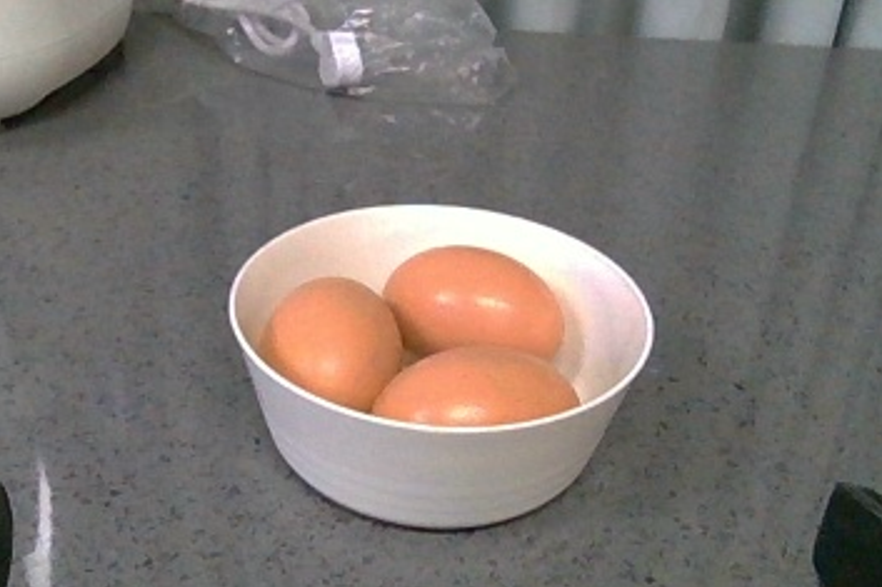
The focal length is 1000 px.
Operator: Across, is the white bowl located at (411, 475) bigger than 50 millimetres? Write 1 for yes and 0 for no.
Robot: 1
